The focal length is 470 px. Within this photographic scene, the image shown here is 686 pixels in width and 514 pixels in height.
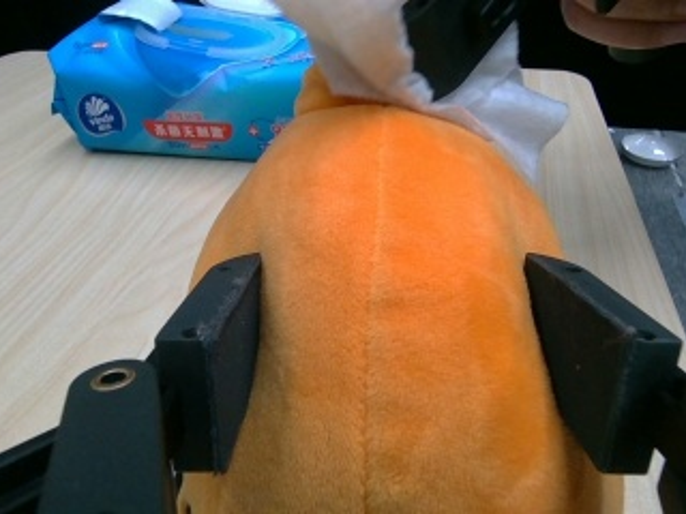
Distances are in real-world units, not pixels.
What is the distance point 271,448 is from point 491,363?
3.7cm

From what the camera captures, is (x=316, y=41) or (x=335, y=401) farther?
(x=316, y=41)

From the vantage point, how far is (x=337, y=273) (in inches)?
3.01

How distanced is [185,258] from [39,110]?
0.858ft

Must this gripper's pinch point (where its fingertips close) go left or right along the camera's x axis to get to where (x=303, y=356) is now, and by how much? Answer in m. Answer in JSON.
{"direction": "left", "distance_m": 0.018}

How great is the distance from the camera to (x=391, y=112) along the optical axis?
0.116 metres

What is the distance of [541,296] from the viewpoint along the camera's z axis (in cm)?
8.6

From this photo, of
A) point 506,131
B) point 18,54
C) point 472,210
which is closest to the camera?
point 472,210

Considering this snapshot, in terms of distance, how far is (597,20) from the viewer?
17.5cm

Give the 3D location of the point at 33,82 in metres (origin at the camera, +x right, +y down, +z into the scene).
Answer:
(-0.295, -0.166, 0.445)

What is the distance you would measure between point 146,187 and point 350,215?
0.256 metres

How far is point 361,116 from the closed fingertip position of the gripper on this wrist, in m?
0.044

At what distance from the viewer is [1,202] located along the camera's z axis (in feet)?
0.974

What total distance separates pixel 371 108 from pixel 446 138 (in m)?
0.021

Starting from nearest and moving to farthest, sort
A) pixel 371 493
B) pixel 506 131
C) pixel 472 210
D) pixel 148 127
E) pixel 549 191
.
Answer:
pixel 371 493, pixel 472 210, pixel 506 131, pixel 549 191, pixel 148 127

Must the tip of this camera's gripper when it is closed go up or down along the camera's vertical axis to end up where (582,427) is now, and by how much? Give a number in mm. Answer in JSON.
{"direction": "down", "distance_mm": 20}

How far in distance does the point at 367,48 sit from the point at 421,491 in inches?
3.41

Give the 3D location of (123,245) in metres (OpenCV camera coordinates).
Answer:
(-0.121, -0.007, 0.259)

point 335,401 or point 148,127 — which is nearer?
point 335,401

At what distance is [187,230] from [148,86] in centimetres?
9.9

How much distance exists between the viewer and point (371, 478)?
2.50 inches

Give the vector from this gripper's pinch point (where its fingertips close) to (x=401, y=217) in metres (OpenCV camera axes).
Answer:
(-0.001, -0.015, -0.032)

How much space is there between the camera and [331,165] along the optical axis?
0.094 meters

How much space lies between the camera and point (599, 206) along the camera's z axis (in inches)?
10.38

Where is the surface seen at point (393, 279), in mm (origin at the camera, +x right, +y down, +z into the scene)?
(8, 4, 74)

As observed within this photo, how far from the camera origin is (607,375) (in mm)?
68

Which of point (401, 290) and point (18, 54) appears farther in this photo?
point (18, 54)
